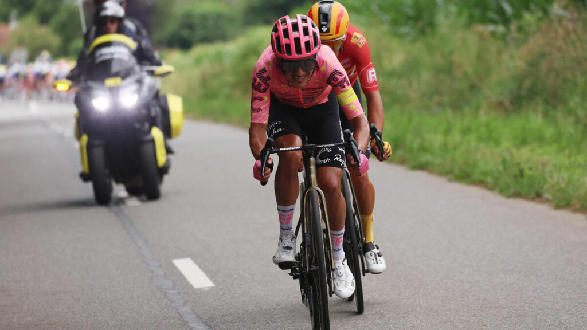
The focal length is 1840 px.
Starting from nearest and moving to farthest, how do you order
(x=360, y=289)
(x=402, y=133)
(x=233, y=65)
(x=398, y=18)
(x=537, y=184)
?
(x=360, y=289)
(x=537, y=184)
(x=402, y=133)
(x=398, y=18)
(x=233, y=65)

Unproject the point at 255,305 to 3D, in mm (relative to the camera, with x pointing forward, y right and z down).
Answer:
(11953, -244, 910)

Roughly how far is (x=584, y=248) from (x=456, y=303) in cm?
331

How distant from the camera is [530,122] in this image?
95.9 ft

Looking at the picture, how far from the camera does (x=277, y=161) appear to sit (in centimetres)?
2802

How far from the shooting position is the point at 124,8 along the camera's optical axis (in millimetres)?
21969

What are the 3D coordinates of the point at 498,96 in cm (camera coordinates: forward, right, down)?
(3647, 406, -136)

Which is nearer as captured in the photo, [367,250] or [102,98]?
[367,250]

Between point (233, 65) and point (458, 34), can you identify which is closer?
point (458, 34)

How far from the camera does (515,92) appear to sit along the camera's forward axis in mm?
36000

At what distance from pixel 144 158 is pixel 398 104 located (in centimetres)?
2184

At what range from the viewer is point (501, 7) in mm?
43437

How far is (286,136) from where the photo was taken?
1071cm

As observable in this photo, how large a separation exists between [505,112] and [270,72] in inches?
1003

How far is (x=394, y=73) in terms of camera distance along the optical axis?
45.7 metres

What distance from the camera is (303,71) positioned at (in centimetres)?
997

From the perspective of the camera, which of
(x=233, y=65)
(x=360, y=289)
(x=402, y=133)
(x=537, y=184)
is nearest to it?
(x=360, y=289)

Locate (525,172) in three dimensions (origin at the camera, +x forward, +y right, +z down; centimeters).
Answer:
(2070, 261, 9)

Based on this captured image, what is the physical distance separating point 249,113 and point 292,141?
38.6 metres

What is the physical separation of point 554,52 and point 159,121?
15.6m

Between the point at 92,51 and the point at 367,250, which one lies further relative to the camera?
the point at 92,51

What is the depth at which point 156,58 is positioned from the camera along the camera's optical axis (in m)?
21.9

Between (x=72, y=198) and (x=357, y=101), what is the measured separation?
12.9 metres
